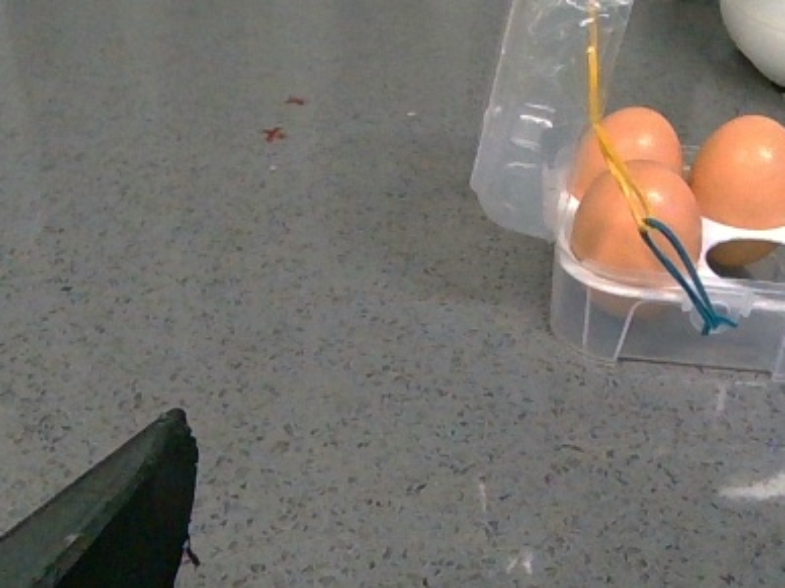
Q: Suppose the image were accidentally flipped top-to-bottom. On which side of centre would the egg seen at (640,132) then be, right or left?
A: right
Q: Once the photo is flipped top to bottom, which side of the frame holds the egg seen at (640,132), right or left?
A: right
